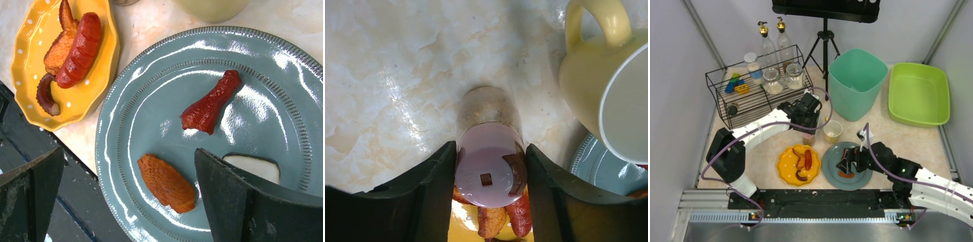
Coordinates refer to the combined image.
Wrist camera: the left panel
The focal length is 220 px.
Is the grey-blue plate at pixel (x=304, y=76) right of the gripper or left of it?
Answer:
right
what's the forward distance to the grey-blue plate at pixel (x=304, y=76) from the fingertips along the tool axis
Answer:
about 1.8 in
